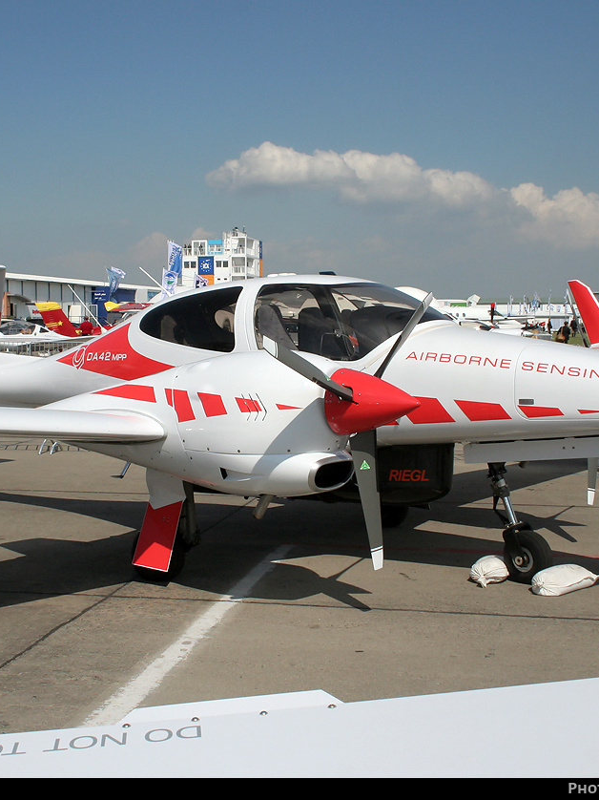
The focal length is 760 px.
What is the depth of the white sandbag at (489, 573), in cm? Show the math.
Edge pixels: (469, 573), (509, 573)
Real size: about 29.9 cm
Size in the image = 509 - 469 = 40 px
Distance = focal length * real size / size in the image = 760 * 29.9 / 40 = 568.1 cm
